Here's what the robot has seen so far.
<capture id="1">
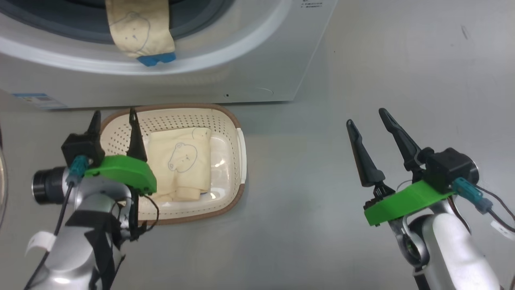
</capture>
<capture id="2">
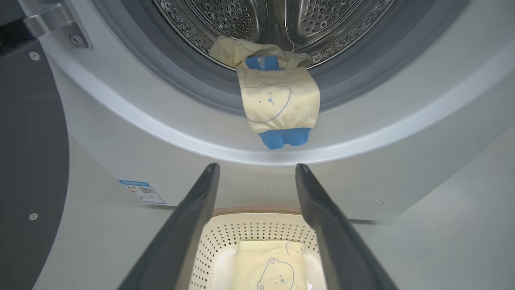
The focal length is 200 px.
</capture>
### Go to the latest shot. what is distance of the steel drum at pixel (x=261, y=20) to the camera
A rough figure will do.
approx. 471 millimeters

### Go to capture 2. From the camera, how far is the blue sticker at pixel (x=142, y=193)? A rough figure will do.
approx. 435 millimeters

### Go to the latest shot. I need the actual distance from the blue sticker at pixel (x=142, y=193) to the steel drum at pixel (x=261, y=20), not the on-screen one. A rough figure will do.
approx. 486 millimeters

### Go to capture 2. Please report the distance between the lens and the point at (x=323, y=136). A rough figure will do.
approx. 267 millimeters

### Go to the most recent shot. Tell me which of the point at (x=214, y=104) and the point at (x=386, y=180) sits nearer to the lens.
the point at (x=214, y=104)

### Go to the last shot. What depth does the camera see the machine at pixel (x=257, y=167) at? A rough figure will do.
approx. 303 millimeters

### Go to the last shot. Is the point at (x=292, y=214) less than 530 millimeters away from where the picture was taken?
yes

